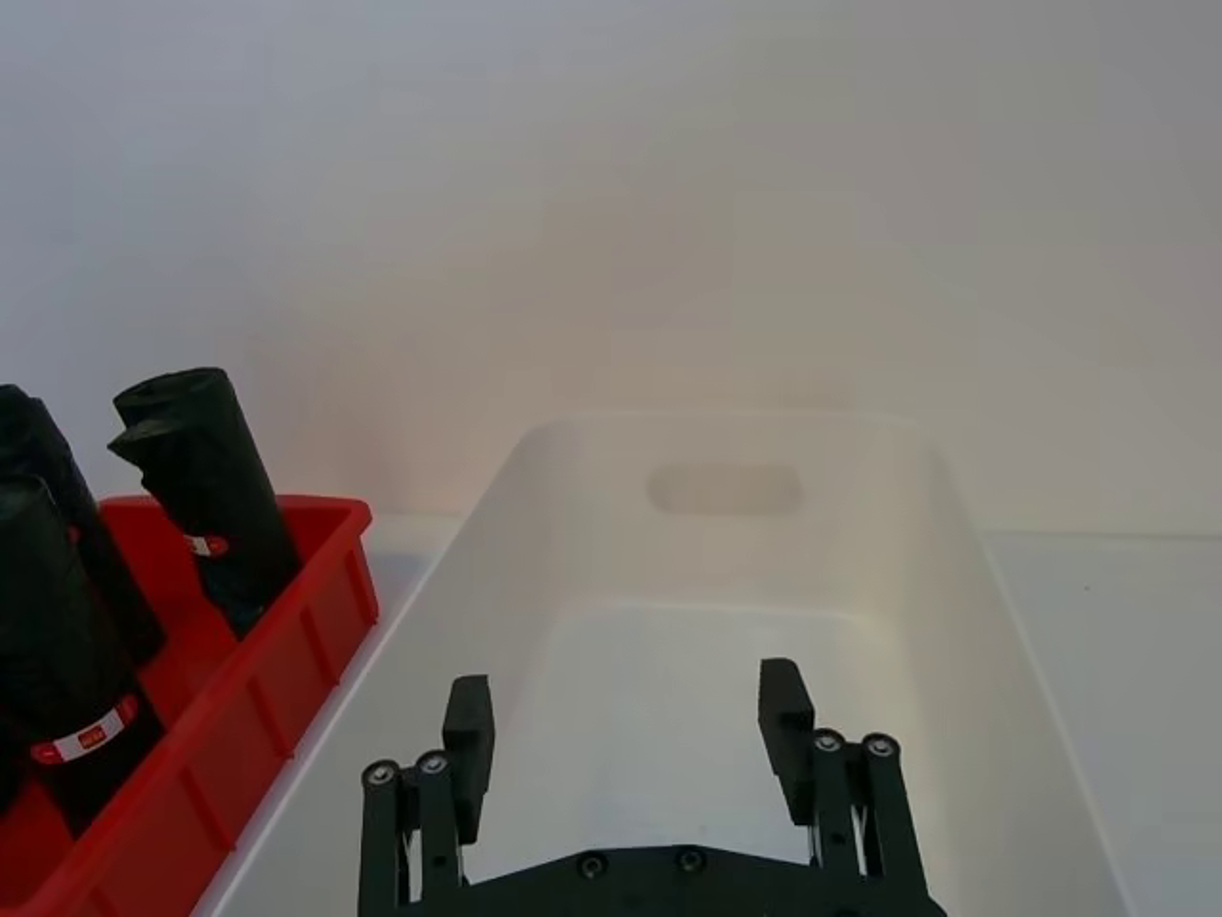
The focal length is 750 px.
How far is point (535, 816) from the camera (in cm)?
30.8
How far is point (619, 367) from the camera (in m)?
0.448
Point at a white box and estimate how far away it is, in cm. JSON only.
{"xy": [642, 554], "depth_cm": 40.3}
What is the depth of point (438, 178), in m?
0.411
